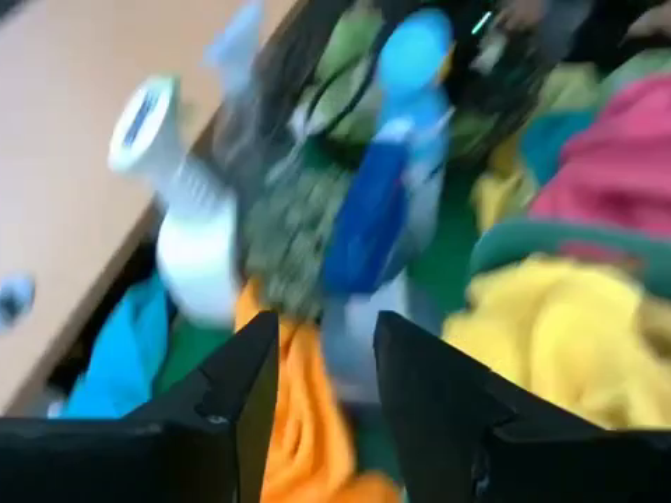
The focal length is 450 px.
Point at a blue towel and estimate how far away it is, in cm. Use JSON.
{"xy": [112, 389], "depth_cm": 45.7}
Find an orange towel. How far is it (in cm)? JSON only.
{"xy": [308, 475], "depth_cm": 35.4}
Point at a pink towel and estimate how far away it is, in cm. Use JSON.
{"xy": [635, 182], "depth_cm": 38.5}
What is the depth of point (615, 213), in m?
0.41
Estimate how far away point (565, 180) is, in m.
0.44
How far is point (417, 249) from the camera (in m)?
0.49
